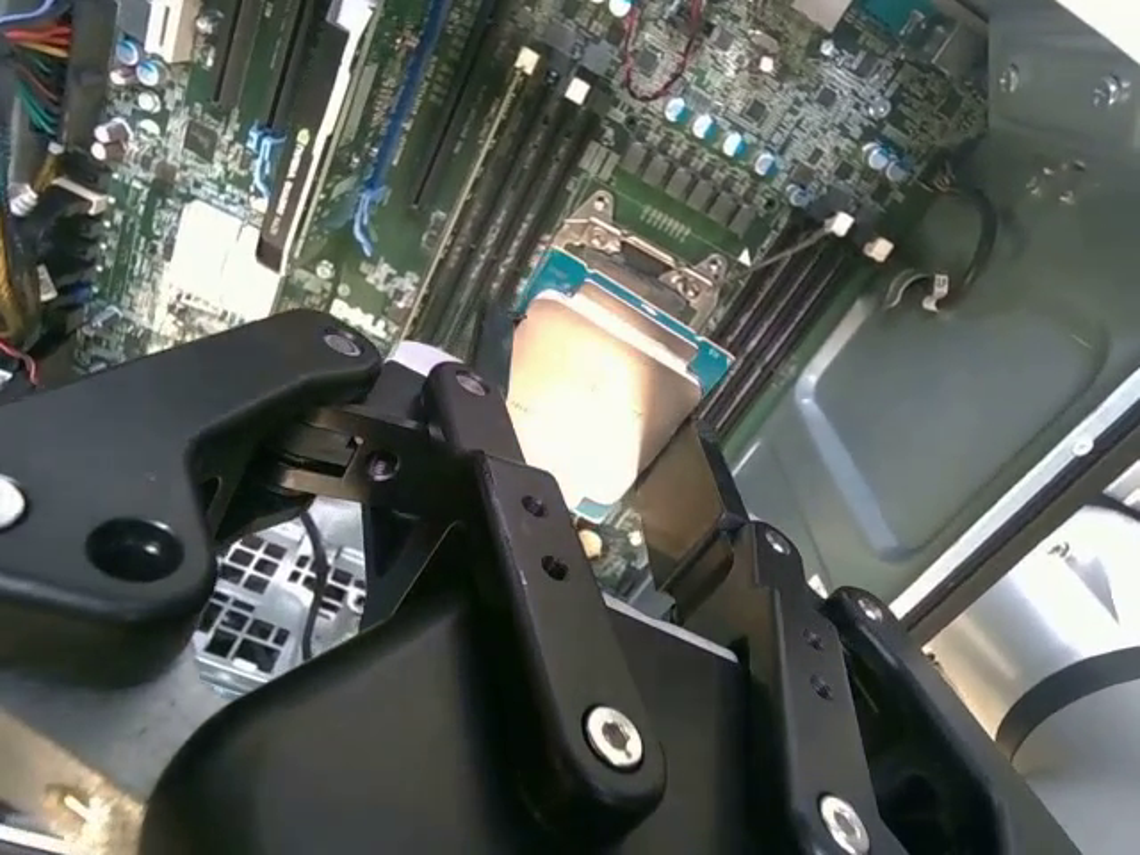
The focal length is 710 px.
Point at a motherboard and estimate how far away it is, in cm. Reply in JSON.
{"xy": [378, 168], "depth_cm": 28.0}
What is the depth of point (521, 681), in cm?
6.7
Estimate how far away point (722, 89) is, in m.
0.267
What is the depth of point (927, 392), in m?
0.248
